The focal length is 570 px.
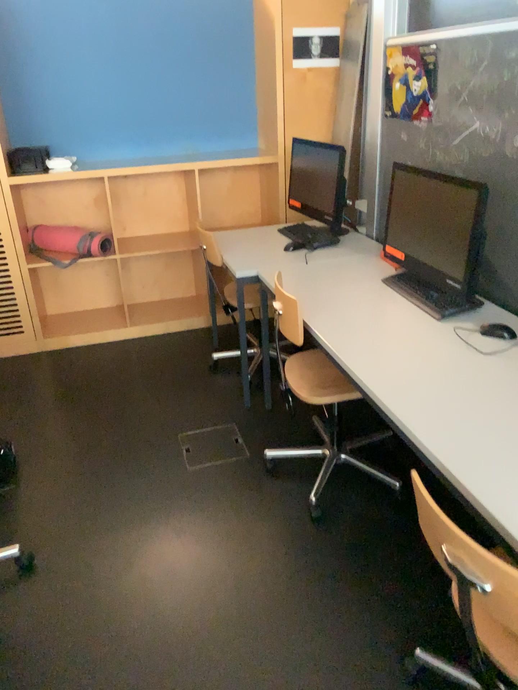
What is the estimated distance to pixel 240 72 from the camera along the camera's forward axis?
378cm

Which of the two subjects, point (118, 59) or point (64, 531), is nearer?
point (64, 531)

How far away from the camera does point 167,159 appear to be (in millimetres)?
3822

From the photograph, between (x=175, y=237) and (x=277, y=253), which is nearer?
(x=277, y=253)

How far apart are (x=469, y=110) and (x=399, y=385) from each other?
1.16m

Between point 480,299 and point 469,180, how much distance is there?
1.45ft

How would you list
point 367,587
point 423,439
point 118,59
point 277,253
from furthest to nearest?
point 118,59 → point 277,253 → point 367,587 → point 423,439

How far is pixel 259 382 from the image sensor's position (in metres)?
2.85

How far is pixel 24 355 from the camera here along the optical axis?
3590 mm

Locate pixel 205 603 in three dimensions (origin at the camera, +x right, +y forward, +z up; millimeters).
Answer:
(-169, 1835, -853)

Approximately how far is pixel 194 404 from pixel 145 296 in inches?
54.2

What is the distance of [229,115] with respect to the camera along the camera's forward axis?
3.86 metres

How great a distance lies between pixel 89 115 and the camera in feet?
11.8

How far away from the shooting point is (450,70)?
86.3 inches

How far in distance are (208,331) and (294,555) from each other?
77.5 inches

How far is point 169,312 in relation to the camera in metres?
4.02

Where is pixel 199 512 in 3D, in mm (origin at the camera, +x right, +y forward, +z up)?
(-227, 2234, -681)

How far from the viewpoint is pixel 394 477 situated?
7.72 feet

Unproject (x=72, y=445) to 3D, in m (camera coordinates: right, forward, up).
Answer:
(-0.87, 2.69, -0.50)

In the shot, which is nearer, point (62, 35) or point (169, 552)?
point (169, 552)

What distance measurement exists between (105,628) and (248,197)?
2949mm

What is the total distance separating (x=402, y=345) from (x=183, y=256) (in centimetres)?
255

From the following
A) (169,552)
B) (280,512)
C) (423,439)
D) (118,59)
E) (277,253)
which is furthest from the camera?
(118,59)
